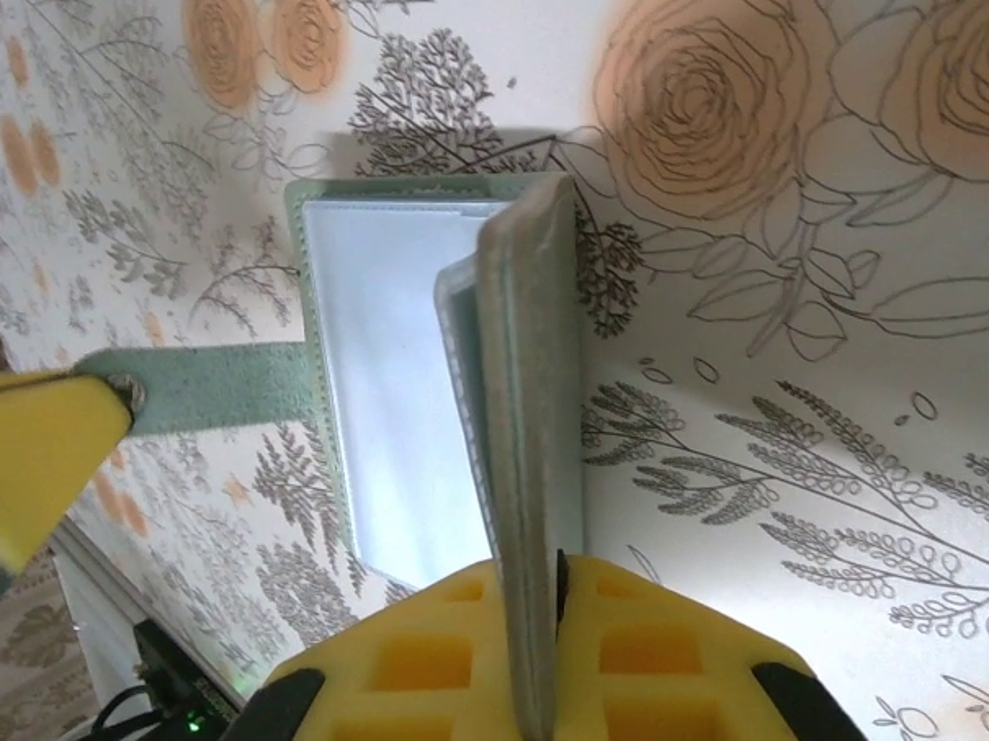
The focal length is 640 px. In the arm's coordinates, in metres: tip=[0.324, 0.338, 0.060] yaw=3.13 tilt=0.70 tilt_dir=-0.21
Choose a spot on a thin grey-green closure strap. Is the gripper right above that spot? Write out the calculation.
Thin grey-green closure strap: pixel (213, 385)
Going straight down, the gripper lands at: (677, 471)
Gap right in the image ≈ -0.104 m
Gap up in the image ≈ 0.008 m
Image right, in the arm's axes = (cos(yaw), sin(yaw)) = (cos(3.13), sin(3.13)) = (-1.000, 0.012)
Image up, in the arm's axes = (-sin(yaw), cos(yaw)) = (-0.012, -1.000)
Move = gap right × image right + gap up × image up = -0.104 × (-1.000, 0.012) + 0.008 × (-0.012, -1.000) = (0.104, -0.009) m
Goal = tip + move = (0.324, 0.338) + (0.104, -0.009) = (0.428, 0.329) m
Distance to move = √(0.104² + (-0.009)²) = 0.104 m
Lined up (within 0.02 m)? 0.104 ≥ 0.02, so no
